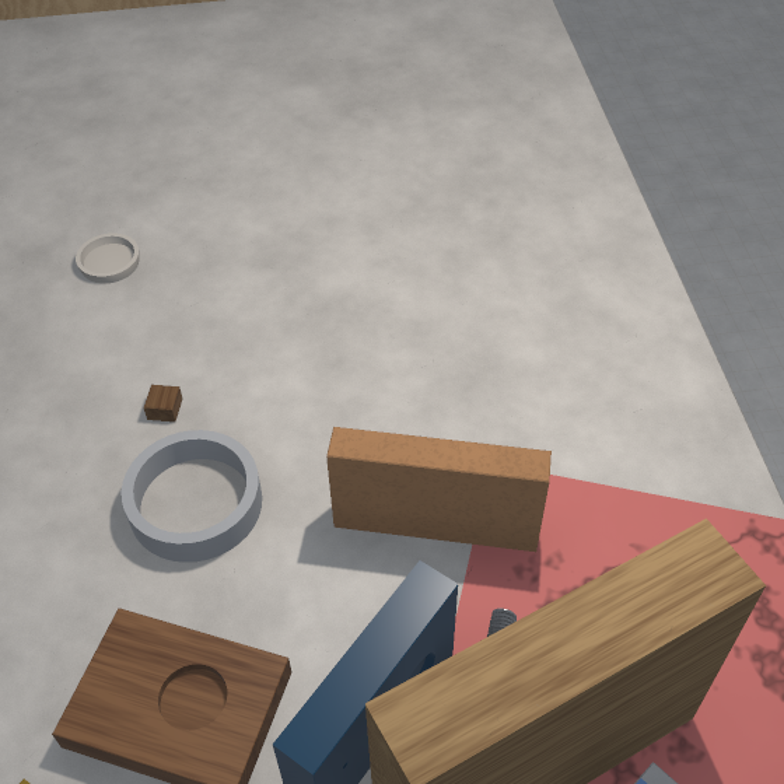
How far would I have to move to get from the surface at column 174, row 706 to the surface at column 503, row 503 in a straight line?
About 23.2 cm.

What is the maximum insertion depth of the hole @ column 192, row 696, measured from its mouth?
About 0.7 cm.

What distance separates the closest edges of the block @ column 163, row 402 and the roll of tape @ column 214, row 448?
About 2.8 cm.

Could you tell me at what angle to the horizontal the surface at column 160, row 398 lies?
About 0°.

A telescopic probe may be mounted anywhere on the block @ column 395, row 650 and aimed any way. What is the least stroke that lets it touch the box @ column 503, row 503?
About 6.7 cm.

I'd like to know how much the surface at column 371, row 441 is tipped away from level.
About 0°.

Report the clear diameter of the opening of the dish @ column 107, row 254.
About 4.4 cm.

